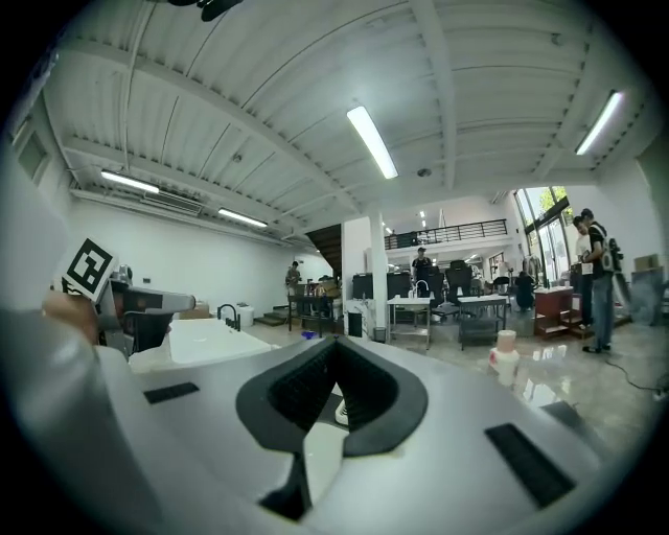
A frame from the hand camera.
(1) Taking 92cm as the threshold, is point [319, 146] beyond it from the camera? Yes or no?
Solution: yes
